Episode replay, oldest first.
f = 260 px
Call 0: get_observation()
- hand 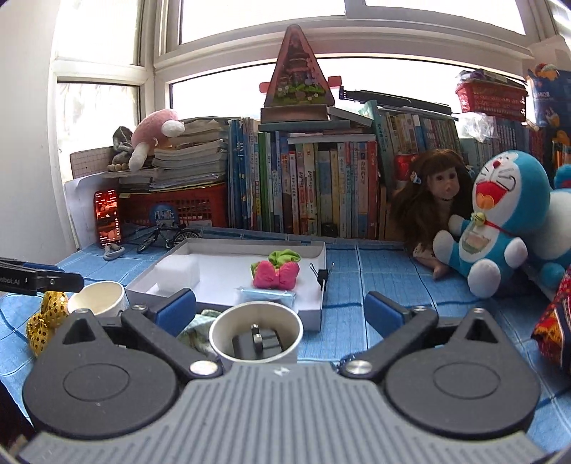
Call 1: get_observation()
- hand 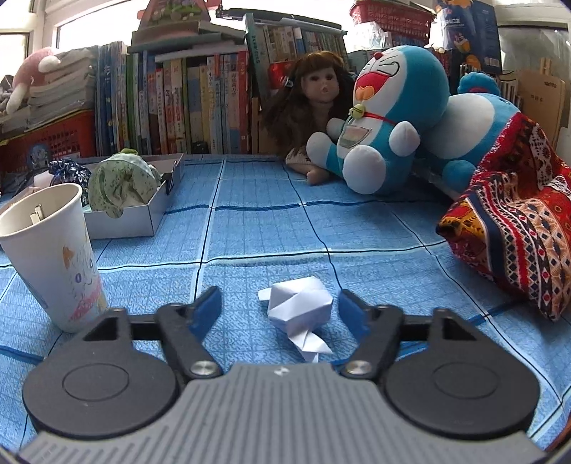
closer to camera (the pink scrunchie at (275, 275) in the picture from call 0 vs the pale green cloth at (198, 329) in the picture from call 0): The pale green cloth
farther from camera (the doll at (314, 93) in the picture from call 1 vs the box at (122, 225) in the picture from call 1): The doll
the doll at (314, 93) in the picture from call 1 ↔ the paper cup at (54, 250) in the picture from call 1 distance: 43.8 cm
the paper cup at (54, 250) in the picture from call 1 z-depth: 11.2 cm
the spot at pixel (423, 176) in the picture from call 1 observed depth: 37.9 cm
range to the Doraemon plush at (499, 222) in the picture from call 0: 30.6 cm
